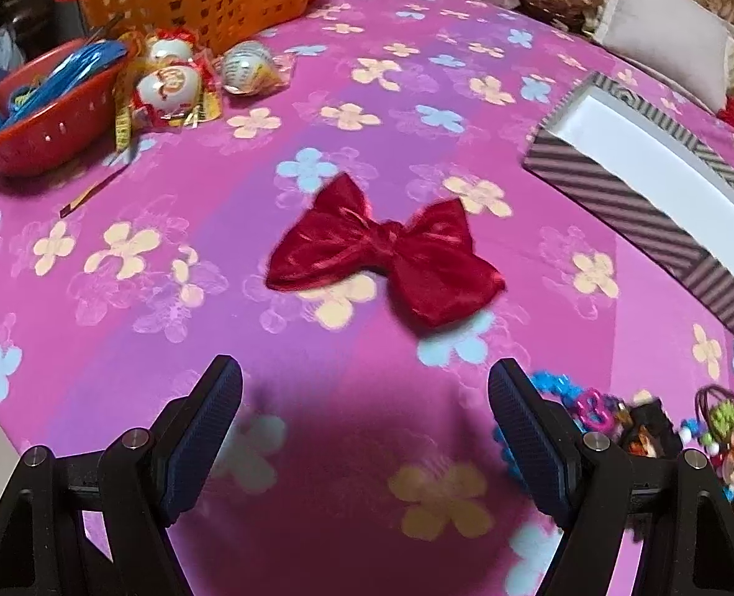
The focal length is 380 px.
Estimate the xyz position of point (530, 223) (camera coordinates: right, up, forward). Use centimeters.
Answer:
(10.2, 4.5, 22.0)

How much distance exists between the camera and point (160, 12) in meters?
0.228

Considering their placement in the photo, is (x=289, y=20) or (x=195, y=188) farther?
(x=289, y=20)

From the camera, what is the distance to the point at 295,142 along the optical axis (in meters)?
0.242

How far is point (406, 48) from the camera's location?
13.78 inches

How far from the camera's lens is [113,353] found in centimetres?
15.3

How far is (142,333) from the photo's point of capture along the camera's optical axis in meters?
0.161

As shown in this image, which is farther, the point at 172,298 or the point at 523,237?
the point at 523,237

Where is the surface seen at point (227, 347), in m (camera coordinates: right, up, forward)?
(-0.062, -0.023, 0.163)

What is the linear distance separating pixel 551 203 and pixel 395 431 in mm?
184

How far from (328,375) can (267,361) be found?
0.028m

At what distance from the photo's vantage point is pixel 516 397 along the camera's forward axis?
0.094 m

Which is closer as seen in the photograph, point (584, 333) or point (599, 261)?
point (584, 333)

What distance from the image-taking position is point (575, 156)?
0.213 metres

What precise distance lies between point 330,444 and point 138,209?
178 mm

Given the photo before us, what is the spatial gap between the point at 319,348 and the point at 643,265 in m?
0.220

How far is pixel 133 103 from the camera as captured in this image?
216 mm

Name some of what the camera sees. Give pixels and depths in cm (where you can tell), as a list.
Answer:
- red satin bow (384, 250): 17.6 cm
- red bowl (43, 116)
